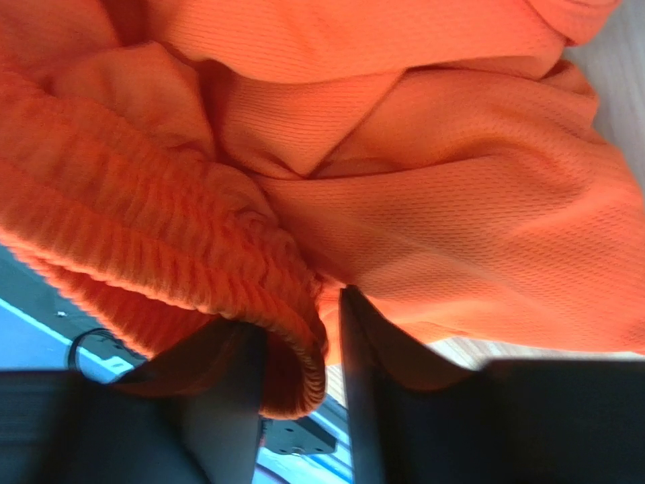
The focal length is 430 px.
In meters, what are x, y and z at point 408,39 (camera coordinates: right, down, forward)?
(0.017, -0.041, 0.088)

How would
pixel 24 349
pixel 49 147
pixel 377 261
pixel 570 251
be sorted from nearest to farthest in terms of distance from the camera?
pixel 49 147 → pixel 570 251 → pixel 377 261 → pixel 24 349

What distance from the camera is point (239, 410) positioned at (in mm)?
80

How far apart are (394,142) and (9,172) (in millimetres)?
87

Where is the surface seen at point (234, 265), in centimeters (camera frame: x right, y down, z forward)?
(-2.3, 0.6, 11.3)

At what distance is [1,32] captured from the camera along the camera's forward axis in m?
0.093

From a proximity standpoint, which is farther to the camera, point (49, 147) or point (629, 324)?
point (629, 324)

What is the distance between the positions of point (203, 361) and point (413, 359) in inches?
1.54

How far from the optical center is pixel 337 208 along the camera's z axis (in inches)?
4.97

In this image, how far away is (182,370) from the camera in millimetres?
73

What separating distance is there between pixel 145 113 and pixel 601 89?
4.96 inches

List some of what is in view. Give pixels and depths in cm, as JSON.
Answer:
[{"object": "ribbed waistband", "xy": [130, 243], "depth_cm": 9.3}]

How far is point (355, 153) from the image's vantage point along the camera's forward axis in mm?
121

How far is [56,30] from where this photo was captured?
0.100m

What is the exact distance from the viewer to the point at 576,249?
11.2 centimetres

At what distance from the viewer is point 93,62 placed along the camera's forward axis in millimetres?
102

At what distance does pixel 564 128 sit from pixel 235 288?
8.8 centimetres

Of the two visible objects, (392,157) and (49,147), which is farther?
(392,157)
